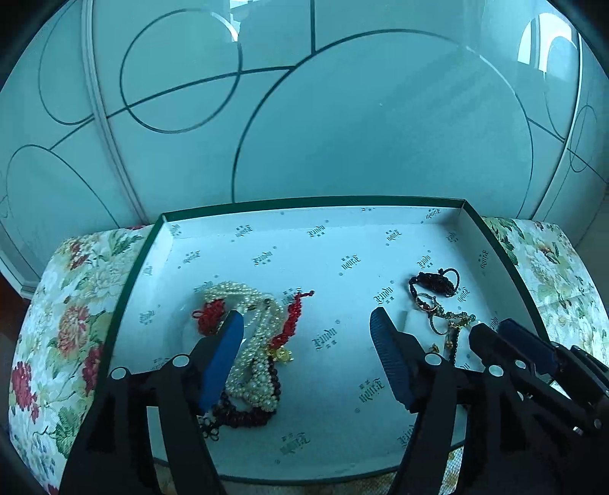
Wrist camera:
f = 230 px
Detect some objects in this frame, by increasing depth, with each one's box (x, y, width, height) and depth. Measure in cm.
- pearl bead necklace: [203, 282, 82, 130], 12.6 cm
- black cord bracelet: [409, 268, 51, 41], 17.3 cm

